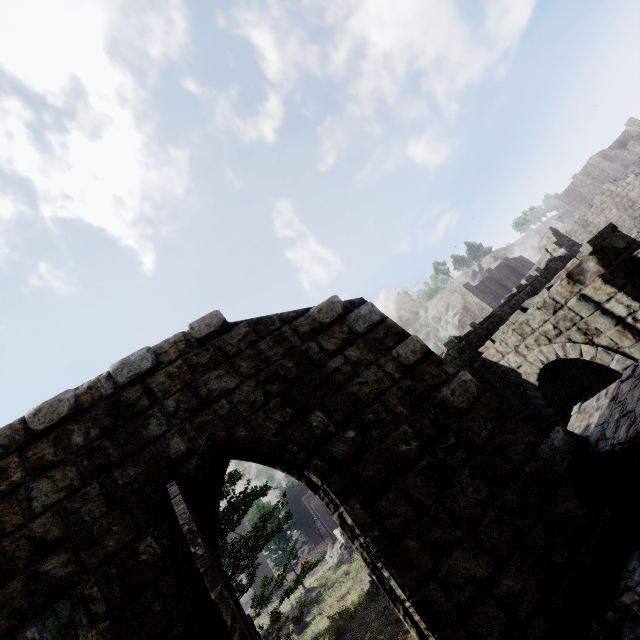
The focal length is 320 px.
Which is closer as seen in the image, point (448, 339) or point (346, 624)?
point (448, 339)

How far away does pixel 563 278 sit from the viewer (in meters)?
7.91

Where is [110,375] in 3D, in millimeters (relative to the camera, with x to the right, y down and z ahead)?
(-3166, 839, 4836)

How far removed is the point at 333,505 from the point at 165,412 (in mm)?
2653

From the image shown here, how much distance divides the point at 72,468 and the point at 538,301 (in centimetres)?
1056

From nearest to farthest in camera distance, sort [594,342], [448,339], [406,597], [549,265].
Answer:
[406,597]
[594,342]
[448,339]
[549,265]

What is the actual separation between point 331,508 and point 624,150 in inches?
3968

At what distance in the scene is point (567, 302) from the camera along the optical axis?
812cm

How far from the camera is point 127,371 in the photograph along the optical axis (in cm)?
483

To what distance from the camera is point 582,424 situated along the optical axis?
5238mm

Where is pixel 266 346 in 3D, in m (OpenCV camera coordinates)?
(-0.87, 0.43, 5.20)

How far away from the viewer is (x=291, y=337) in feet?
17.4

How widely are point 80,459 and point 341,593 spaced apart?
19783 millimetres

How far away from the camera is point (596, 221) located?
27.1 m

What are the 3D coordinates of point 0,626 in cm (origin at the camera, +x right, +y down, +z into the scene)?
(-332, 319, 333)

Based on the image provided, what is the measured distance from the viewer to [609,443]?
13.2 ft

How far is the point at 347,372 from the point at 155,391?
2.88m

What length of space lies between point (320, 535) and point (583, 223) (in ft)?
140

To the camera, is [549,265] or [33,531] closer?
[33,531]

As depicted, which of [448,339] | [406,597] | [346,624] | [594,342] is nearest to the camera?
[406,597]

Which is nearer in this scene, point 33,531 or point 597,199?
point 33,531

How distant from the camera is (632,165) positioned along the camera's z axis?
205 feet

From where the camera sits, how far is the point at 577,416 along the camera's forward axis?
5668 millimetres
